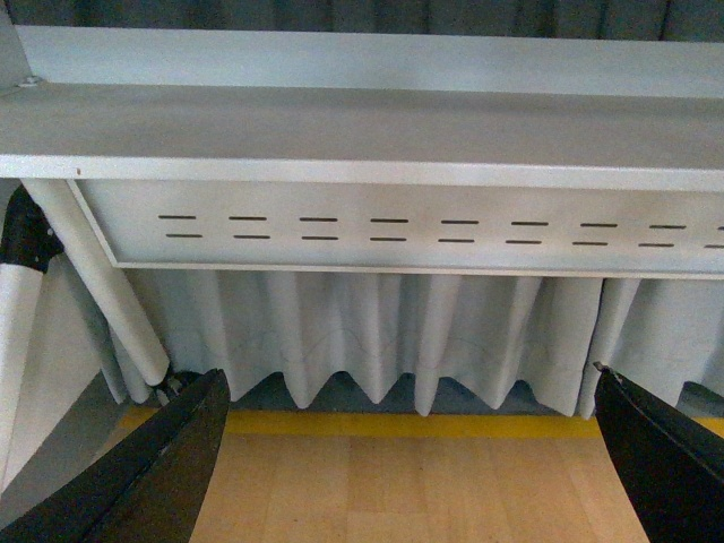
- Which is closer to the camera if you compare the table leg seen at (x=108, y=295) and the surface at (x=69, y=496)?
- the surface at (x=69, y=496)
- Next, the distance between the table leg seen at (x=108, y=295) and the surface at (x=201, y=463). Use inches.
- about 22.3 inches
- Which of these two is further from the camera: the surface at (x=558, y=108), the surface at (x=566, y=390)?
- the surface at (x=566, y=390)
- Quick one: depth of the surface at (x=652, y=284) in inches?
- about 27.2 inches
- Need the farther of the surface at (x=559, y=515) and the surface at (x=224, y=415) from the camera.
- the surface at (x=559, y=515)
